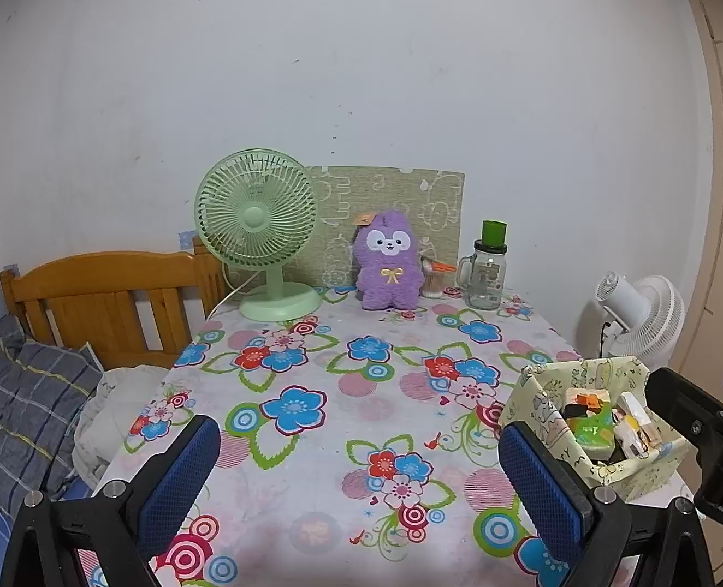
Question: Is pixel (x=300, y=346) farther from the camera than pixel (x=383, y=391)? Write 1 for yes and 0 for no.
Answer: 1

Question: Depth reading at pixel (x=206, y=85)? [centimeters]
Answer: Approx. 61.0 cm.

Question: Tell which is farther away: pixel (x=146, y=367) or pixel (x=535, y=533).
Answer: Pixel (x=146, y=367).

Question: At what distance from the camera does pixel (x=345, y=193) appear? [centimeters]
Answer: Approx. 73.3 cm.

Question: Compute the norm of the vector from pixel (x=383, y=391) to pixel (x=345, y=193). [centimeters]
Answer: Approx. 46.7 cm.

